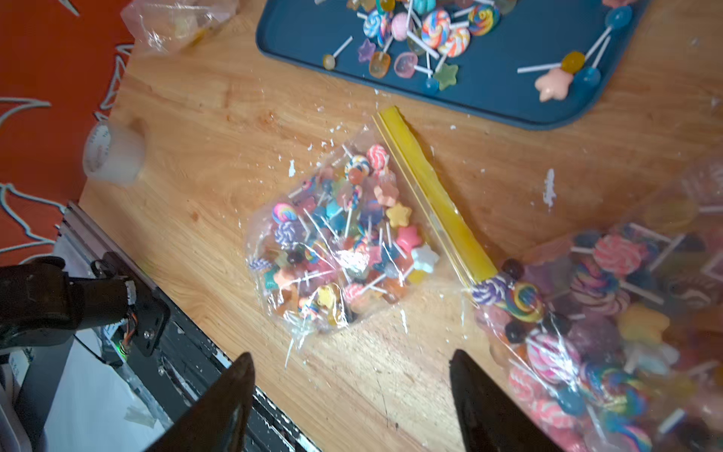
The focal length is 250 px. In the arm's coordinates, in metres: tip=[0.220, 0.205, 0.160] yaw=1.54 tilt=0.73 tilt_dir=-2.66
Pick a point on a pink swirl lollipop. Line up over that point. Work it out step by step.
Pink swirl lollipop: pixel (435, 25)
Where the gripper would land: (422, 306)
Gap right in the image ≈ 0.025 m
Gap up in the image ≈ 0.242 m
Image right, in the arm's axes = (cos(yaw), sin(yaw)) = (cos(1.54), sin(1.54)) = (0.031, 1.000)
Image up, in the arm's axes = (-sin(yaw), cos(yaw)) = (-1.000, 0.031)
Move = gap right × image right + gap up × image up = 0.025 × (0.031, 1.000) + 0.242 × (-1.000, 0.031) = (-0.241, 0.033) m
New position = tip + move = (0.220, 0.205) + (-0.241, 0.033) = (-0.021, 0.238) m
Distance to move = √((-0.241)² + 0.033²) = 0.243 m
Lined up before the move (within 0.02 m)? 0.243 ≥ 0.02, so no
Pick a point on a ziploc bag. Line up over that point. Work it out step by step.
Ziploc bag: pixel (601, 317)
Where the gripper would land: (422, 306)
Gap right in the image ≈ 0.113 m
Gap up in the image ≈ 0.005 m, after correcting for the viewing angle (in raw pixels, the point is below the landing spot)
Image right, in the arm's axes = (cos(yaw), sin(yaw)) = (cos(1.54), sin(1.54)) = (0.031, 1.000)
Image up, in the arm's axes = (-sin(yaw), cos(yaw)) = (-1.000, 0.031)
Move = gap right × image right + gap up × image up = 0.113 × (0.031, 1.000) + 0.005 × (-1.000, 0.031) = (-0.001, 0.113) m
New position = tip + move = (0.220, 0.205) + (-0.001, 0.113) = (0.219, 0.318) m
Distance to move = √((-0.001)² + 0.113²) = 0.113 m
Lined up before the move (within 0.02 m)? 0.113 ≥ 0.02, so no
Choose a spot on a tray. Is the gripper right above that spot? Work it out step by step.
Tray: pixel (546, 29)
Where the gripper would land: (422, 306)
Gap right in the image ≈ 0.112 m
Gap up in the image ≈ 0.219 m
Image right, in the arm's axes = (cos(yaw), sin(yaw)) = (cos(1.54), sin(1.54)) = (0.031, 1.000)
Image up, in the arm's axes = (-sin(yaw), cos(yaw)) = (-1.000, 0.031)
Move = gap right × image right + gap up × image up = 0.112 × (0.031, 1.000) + 0.219 × (-1.000, 0.031) = (-0.216, 0.119) m
New position = tip + move = (0.220, 0.205) + (-0.216, 0.119) = (0.004, 0.324) m
Distance to move = √((-0.216)² + 0.119²) = 0.247 m
Lined up (within 0.02 m)? 0.247 ≥ 0.02, so no
